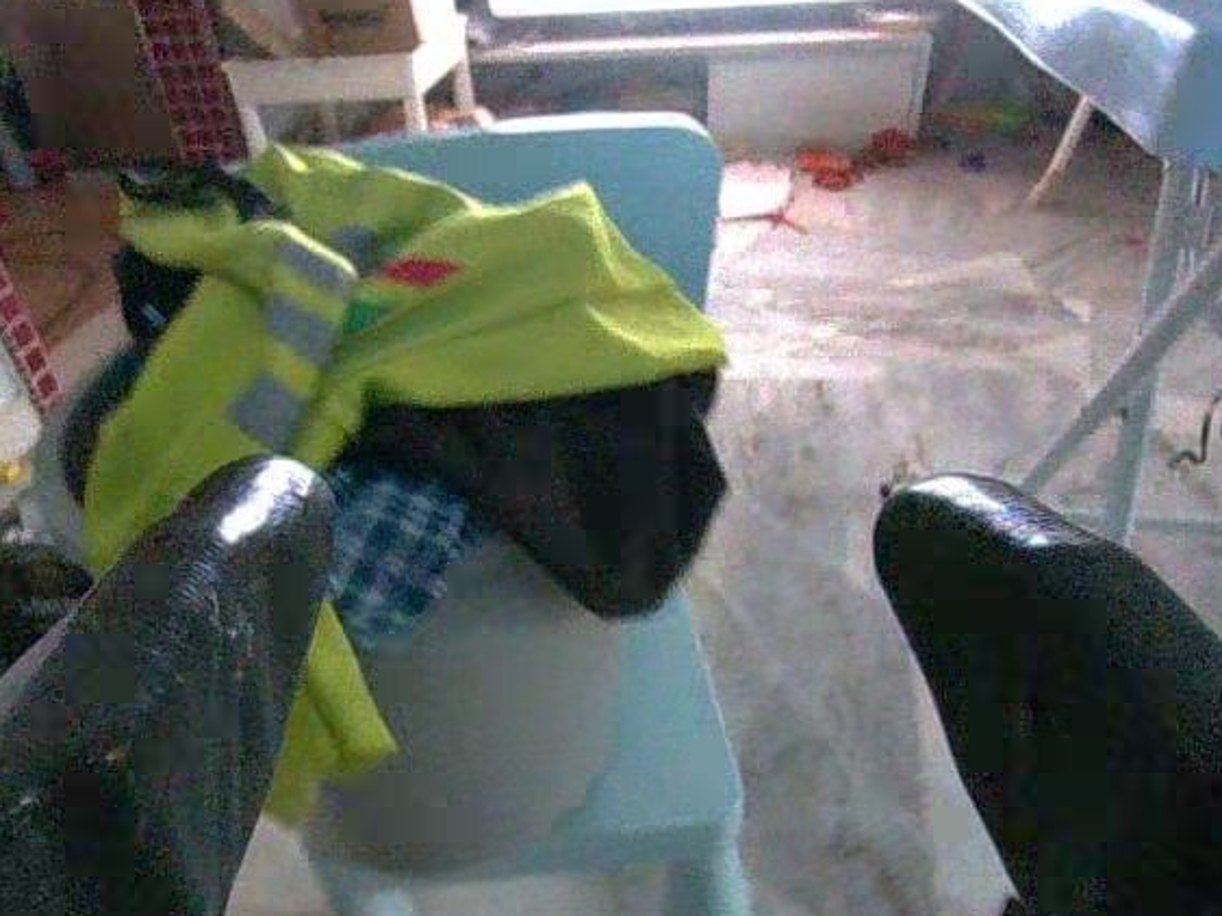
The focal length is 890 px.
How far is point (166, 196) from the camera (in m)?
0.455
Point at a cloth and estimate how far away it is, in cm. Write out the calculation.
Location: (404, 526)
Edge pixels: (403, 473), (410, 636)
Size in pixels = sqrt((410 - 403)^2 + (636 - 473)^2) = 163 px
True size: about 5.9 cm
Depth = focal length * true size / size in pixels = 890 * 5.9 / 163 = 32.2 cm
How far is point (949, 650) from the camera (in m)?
0.088
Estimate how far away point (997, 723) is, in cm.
7.9
